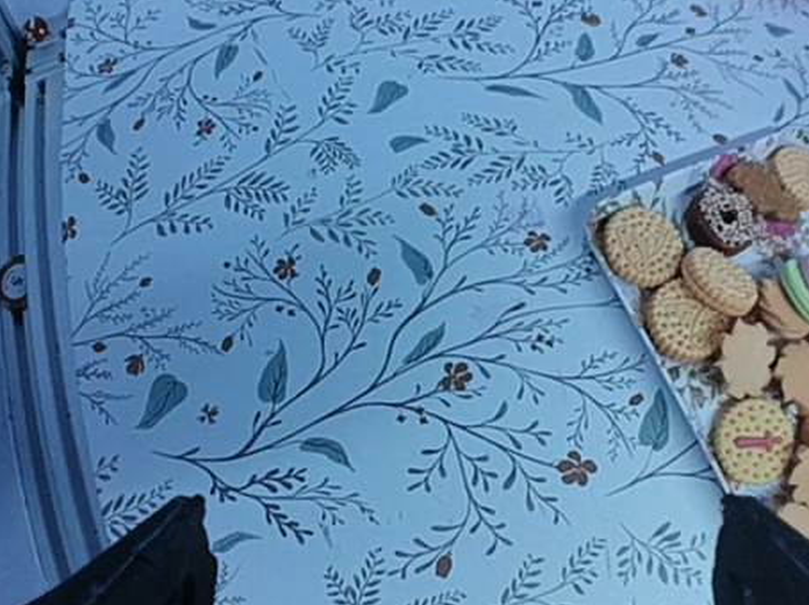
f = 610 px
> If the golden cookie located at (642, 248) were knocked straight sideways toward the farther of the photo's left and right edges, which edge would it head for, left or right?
left
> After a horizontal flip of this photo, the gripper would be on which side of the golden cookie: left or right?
right
